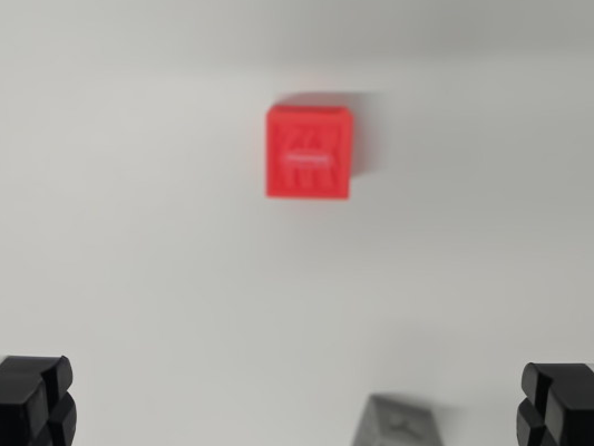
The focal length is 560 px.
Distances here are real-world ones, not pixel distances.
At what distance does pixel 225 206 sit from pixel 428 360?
0.202m

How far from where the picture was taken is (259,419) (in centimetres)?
47.0

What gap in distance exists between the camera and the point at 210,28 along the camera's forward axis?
384 millimetres

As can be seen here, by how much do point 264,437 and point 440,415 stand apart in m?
0.147

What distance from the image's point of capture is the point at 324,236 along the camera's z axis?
0.423m

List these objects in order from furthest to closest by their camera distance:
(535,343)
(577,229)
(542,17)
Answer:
1. (535,343)
2. (577,229)
3. (542,17)

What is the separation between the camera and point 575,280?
42.7 centimetres

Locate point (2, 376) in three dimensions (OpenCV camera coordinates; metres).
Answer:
(-0.050, 0.026, 0.098)

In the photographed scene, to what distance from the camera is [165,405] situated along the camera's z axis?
469 millimetres

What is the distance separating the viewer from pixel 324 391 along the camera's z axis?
461 mm

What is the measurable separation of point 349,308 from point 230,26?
224 millimetres

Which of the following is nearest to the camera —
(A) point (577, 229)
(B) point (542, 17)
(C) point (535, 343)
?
(B) point (542, 17)

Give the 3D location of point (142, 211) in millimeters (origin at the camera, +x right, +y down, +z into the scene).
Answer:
(-115, -9, 422)

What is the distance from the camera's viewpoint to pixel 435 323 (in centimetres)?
44.1

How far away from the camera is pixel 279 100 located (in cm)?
39.6

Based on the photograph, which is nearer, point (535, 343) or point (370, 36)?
point (370, 36)

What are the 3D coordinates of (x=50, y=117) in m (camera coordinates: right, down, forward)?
(-0.173, -0.074, 0.404)

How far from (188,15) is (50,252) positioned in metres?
0.204

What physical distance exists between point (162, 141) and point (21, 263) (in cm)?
14.7

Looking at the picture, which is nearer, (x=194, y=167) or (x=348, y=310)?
(x=194, y=167)

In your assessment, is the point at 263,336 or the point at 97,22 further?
the point at 263,336

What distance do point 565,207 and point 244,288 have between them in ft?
0.808

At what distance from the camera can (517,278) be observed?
428 mm
